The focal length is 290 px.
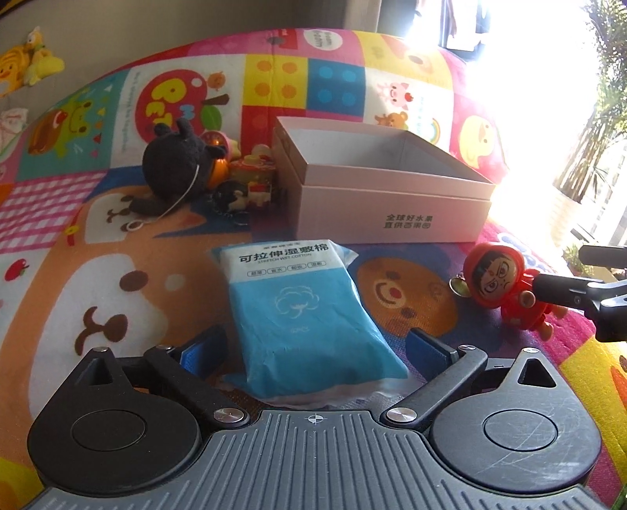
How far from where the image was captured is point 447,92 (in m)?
0.471

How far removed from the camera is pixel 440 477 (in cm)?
4.0

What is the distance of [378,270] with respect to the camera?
0.226 m

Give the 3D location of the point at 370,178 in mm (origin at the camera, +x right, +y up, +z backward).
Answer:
(43, 62, -216)

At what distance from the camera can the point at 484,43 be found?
1.741 meters

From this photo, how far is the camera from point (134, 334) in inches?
5.76

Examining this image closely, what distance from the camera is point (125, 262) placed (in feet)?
0.636

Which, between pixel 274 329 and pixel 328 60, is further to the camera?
pixel 328 60

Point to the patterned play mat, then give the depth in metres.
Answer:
(117, 243), 0.210 metres

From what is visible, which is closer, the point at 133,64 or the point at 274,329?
the point at 274,329

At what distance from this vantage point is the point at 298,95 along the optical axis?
0.405 meters

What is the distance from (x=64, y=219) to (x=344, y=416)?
33.1 centimetres

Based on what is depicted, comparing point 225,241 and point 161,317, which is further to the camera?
point 225,241

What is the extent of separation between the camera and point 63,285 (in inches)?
6.37

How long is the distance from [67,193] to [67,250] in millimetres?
148

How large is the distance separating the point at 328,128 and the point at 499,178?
44.3 centimetres

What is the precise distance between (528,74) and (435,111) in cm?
206.2

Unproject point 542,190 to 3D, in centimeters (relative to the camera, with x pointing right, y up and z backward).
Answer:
(136.3, 41.2, -132.5)
